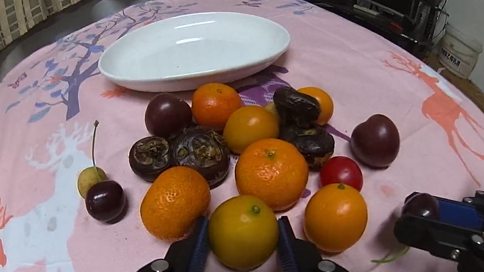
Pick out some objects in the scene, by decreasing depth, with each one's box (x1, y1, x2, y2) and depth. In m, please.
white oval plate: [99, 12, 290, 92], 0.288 m
small yellow fruit: [298, 87, 334, 125], 0.178 m
small yellow fruit: [223, 106, 279, 154], 0.155 m
dark dried mushroom: [129, 137, 171, 182], 0.153 m
dark dried mushroom: [279, 124, 335, 171], 0.151 m
dark dried mushroom: [273, 86, 321, 128], 0.151 m
dark dried mushroom: [172, 126, 230, 188], 0.149 m
small yellow fruit: [77, 166, 108, 199], 0.141 m
red cherry tomato: [320, 156, 363, 191], 0.136 m
small yellow fruit: [304, 183, 368, 253], 0.109 m
small yellow fruit: [208, 195, 279, 271], 0.100 m

